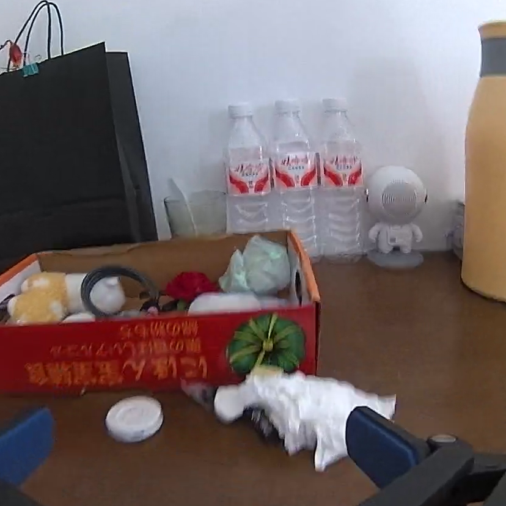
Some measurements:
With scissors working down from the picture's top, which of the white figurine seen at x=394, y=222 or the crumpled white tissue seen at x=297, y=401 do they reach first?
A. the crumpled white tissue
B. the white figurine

B

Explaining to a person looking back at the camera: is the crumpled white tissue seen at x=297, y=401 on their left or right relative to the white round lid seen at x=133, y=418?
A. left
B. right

A

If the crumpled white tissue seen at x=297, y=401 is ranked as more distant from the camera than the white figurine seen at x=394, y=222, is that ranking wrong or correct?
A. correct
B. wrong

B

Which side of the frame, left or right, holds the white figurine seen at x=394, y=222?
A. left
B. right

B

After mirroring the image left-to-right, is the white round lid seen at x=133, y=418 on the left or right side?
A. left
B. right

B

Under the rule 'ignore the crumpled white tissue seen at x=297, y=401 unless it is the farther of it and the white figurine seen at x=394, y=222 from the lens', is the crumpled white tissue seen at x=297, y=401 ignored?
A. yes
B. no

A

